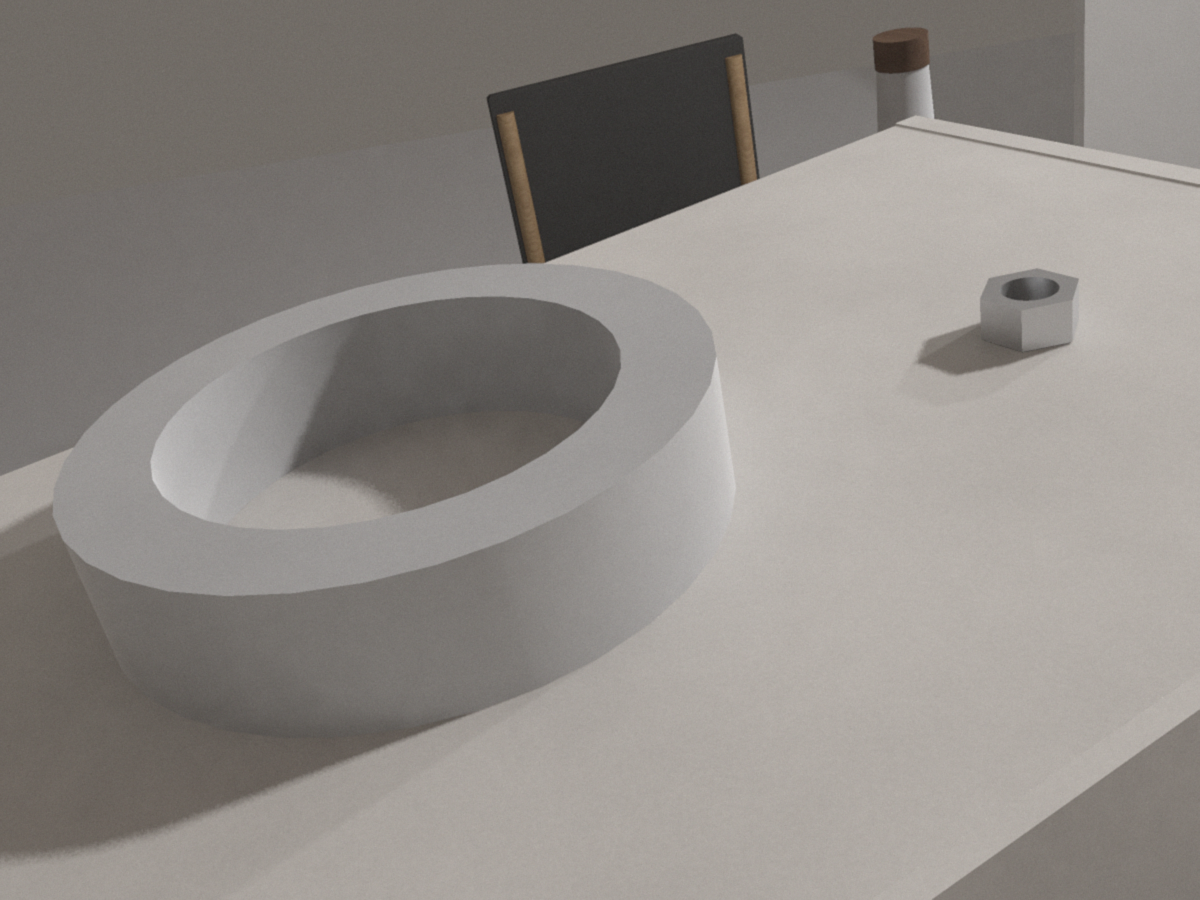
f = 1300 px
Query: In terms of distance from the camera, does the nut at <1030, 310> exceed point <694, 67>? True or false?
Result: false
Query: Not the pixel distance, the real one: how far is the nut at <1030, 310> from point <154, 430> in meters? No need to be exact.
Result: 0.15 m
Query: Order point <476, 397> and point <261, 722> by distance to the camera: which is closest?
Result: point <261, 722>
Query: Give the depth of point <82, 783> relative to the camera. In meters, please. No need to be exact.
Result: 0.18 m
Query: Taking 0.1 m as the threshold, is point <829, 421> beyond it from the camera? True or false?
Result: true
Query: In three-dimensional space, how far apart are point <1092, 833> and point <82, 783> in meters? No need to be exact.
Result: 0.13 m
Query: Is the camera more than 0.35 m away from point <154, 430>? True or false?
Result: false
